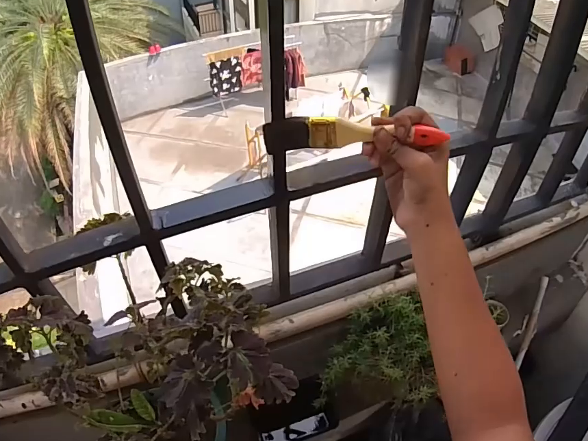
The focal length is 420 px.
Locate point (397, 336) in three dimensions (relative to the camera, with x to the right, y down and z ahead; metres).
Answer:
(0.176, 0.196, 0.682)

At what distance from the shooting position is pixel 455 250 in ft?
1.231

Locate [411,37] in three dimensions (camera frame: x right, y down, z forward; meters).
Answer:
(0.126, -0.201, 0.414)

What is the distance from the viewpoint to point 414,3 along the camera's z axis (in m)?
0.389

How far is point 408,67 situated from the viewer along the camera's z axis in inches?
17.28

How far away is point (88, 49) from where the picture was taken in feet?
0.967

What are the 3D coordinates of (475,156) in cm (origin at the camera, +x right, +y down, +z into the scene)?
(28.6, -10.5, 61.8)

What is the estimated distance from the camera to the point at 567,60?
0.505 meters

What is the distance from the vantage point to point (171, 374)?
303 millimetres

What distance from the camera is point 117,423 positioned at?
458 mm

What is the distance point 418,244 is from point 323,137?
143 millimetres

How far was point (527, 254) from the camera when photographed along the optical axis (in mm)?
856

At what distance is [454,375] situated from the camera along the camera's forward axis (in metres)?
0.362
